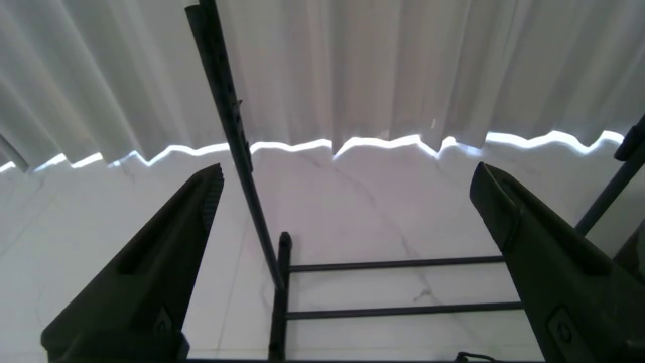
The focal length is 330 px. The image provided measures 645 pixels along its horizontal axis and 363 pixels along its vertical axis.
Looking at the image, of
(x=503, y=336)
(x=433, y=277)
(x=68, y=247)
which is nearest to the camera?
(x=503, y=336)

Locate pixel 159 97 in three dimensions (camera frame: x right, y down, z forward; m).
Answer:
(-0.659, -0.347, 1.298)

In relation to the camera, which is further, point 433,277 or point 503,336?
point 433,277

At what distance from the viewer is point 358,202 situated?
1181mm

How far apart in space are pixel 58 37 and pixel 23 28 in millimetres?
92

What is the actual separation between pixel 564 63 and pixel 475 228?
66.7 cm

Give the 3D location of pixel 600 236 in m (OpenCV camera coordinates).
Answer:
(0.864, 0.166, 1.005)

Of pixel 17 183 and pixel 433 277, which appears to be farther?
pixel 17 183

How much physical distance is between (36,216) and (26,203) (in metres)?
0.121

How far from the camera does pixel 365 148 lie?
140.6 cm

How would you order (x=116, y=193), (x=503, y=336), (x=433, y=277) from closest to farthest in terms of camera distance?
(x=503, y=336) < (x=433, y=277) < (x=116, y=193)

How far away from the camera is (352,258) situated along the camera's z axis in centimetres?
100.6

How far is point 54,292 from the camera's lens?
0.981 meters

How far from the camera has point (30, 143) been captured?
1.367m

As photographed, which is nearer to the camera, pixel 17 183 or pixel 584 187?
pixel 584 187

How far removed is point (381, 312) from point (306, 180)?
582mm

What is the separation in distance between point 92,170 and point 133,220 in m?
0.435

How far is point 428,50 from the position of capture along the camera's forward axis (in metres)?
1.129

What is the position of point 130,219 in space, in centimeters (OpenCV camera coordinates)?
(-71.3, 13.4, 119.0)

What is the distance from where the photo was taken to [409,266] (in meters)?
0.968

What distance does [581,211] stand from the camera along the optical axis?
3.563ft

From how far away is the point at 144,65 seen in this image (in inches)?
47.51

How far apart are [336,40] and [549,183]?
937 mm
